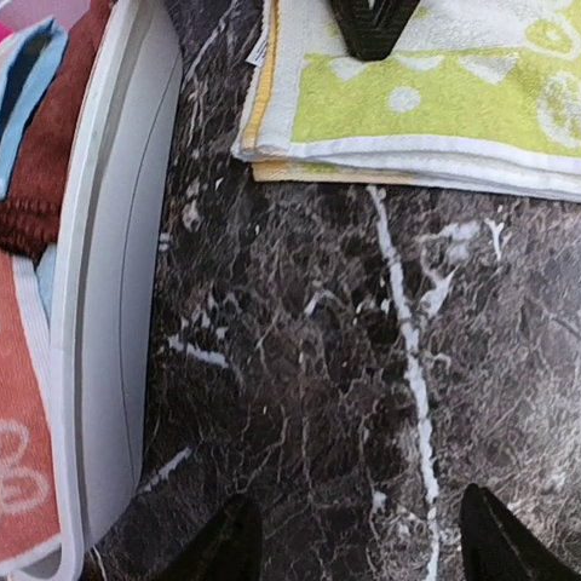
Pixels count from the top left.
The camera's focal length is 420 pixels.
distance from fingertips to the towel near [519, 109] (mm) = 159
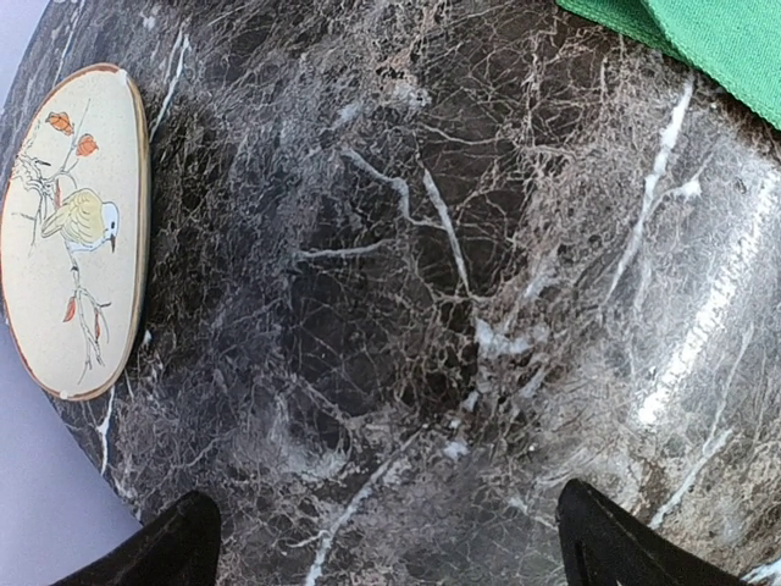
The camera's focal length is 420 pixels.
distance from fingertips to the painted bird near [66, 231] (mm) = 244
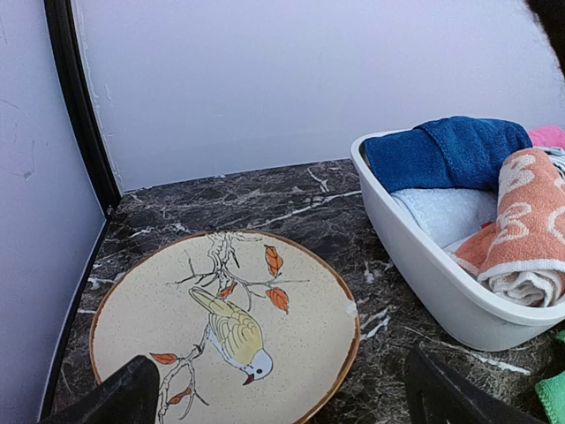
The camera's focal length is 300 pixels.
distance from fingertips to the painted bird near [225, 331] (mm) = 130
